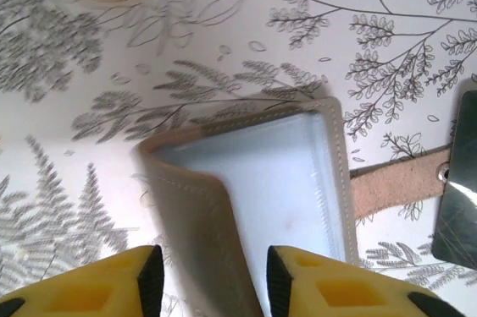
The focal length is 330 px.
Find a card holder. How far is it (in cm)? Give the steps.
Location: (244, 185)
Endpoints: (171, 246), (353, 207)
Apparent size = √((353 − 171)² + (246 − 207)²) = 186 px
Real size ≈ 8.5 cm
Depth = focal length × real size / apparent size = 330 × 8.5 / 186 = 15.1 cm
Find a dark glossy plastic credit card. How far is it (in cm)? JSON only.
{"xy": [455, 237], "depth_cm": 15.9}
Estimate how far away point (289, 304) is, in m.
0.070
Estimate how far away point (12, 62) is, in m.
0.133
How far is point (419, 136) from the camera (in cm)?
15.0
